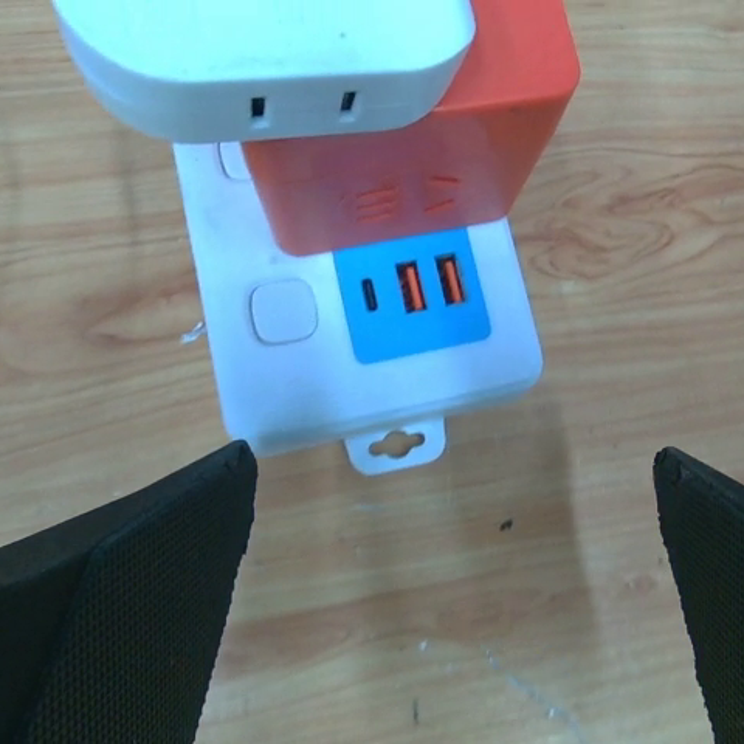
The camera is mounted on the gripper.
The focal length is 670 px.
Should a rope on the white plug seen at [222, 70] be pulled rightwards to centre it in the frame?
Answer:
yes
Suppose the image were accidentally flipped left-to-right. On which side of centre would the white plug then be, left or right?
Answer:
right
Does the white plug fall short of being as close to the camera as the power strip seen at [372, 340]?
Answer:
no
